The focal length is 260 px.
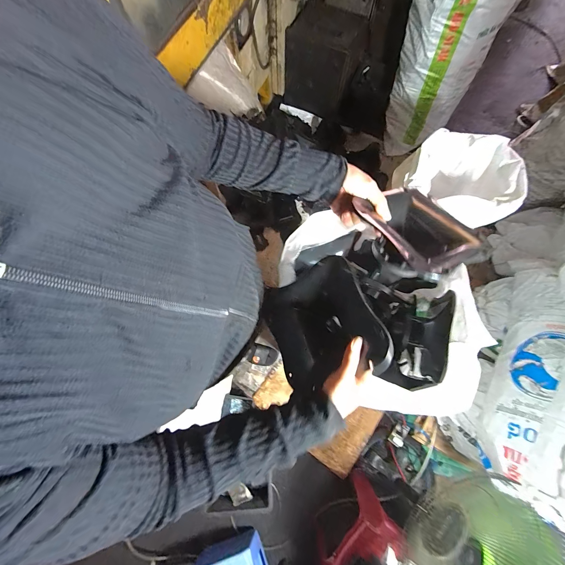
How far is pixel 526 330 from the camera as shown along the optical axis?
0.94m

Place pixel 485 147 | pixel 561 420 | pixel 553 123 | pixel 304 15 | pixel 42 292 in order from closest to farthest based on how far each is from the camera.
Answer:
1. pixel 42 292
2. pixel 561 420
3. pixel 485 147
4. pixel 553 123
5. pixel 304 15

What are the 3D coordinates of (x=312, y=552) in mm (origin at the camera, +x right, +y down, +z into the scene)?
(118, 1060, 1035)

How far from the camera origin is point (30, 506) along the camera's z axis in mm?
166

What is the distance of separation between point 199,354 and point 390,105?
1.76m

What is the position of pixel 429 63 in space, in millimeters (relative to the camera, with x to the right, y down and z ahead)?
(671, -1003, 1207)

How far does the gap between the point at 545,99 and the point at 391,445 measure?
2.28m

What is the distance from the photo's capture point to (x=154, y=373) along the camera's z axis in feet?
0.72

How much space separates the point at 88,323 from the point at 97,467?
0.459 ft

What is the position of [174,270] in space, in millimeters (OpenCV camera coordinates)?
(-87, -10, 213)

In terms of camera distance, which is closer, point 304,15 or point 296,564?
point 296,564

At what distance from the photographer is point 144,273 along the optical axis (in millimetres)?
196

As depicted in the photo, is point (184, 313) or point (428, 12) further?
point (428, 12)

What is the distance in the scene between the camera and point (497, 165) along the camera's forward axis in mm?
869

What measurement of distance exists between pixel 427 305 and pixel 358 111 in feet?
4.52

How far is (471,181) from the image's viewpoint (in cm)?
93.5

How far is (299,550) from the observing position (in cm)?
106.9

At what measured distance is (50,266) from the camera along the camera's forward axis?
0.498 ft

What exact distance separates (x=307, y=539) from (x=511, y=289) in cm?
134.4

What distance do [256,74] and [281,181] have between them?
1.32m

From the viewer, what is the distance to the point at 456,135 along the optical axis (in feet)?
2.87

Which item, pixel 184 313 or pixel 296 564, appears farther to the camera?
pixel 296 564

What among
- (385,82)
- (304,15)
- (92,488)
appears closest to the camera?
(92,488)
